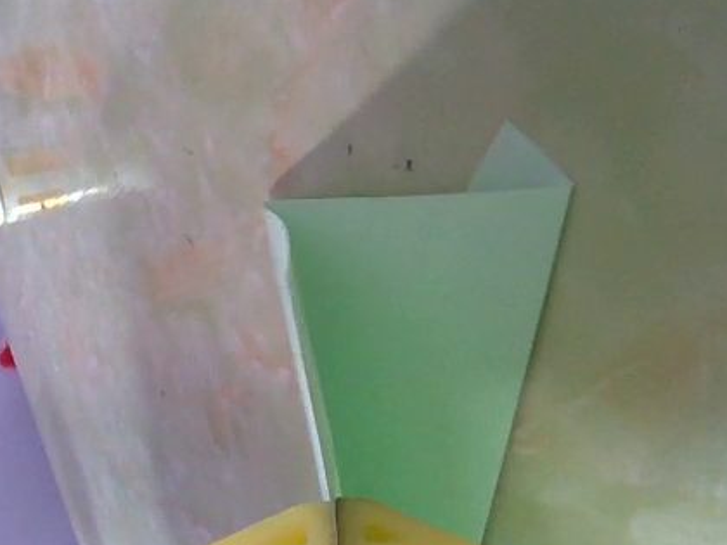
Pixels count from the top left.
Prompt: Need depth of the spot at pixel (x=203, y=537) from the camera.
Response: 288 millimeters

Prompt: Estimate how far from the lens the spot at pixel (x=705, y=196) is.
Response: 85 millimeters

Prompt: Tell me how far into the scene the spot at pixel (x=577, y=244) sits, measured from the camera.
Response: 101 millimeters

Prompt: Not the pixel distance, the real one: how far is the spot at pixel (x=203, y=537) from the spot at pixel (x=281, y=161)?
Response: 200 millimeters

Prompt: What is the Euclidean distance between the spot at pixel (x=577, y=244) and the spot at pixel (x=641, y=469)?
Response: 35 millimeters

